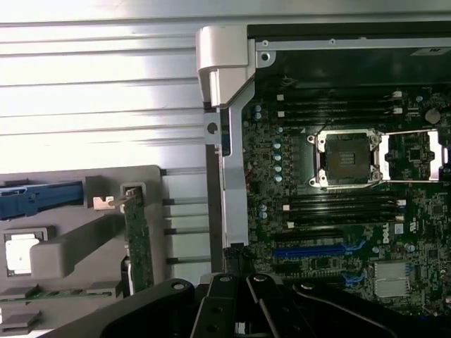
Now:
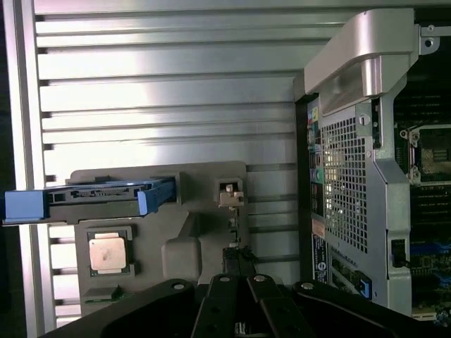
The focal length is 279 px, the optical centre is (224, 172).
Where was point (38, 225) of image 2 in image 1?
out of view
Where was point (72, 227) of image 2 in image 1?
out of view
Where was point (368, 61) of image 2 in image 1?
[212, 74]
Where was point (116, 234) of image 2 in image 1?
[32, 236]
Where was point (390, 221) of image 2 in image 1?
[228, 225]
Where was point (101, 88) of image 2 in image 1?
[21, 95]
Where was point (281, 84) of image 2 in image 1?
[195, 90]
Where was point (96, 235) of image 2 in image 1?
[12, 236]
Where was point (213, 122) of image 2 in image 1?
[129, 127]
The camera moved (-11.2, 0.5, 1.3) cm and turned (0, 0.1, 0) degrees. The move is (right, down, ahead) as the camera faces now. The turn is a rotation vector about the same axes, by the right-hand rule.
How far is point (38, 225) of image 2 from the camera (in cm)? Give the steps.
In image 1: out of view, so can't triangulate
Estimated depth ≈ 34.8 cm
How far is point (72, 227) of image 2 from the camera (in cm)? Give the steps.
In image 1: out of view, so can't triangulate
Estimated depth ≈ 35.0 cm
